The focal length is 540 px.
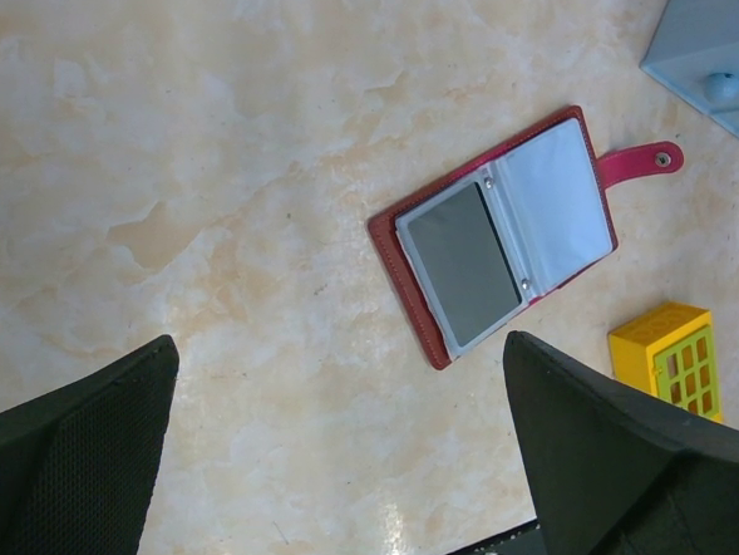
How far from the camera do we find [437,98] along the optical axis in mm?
309

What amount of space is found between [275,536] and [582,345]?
242mm

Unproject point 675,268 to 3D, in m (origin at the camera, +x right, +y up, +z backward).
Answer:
(0.228, 0.007, -0.413)

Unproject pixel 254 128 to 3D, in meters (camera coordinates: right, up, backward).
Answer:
(-0.059, 0.075, -0.271)

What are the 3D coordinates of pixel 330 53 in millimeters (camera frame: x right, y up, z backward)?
(-20, 116, -280)

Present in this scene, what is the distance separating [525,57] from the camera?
0.328 metres

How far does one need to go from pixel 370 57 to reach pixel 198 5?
0.090 m

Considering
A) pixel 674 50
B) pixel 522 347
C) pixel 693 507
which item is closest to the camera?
pixel 693 507

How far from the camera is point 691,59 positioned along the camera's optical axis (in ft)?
1.103

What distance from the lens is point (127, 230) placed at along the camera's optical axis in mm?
255

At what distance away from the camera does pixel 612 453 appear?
92mm

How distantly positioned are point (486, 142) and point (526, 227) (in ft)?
0.191

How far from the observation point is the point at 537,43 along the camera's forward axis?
0.329 meters

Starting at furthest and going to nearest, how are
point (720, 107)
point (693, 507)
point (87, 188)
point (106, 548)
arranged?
point (720, 107)
point (87, 188)
point (106, 548)
point (693, 507)

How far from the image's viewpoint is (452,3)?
0.302 metres

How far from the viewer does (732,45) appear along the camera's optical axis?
12.17 inches

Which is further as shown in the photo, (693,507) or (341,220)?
(341,220)

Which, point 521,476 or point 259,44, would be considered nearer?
point 259,44

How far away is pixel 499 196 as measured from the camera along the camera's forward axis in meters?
0.328

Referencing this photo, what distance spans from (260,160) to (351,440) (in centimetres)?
17.2

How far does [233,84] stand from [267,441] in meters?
0.192

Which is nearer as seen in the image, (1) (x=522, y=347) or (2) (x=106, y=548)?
(2) (x=106, y=548)

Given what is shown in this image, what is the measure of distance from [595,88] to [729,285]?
21.0 cm
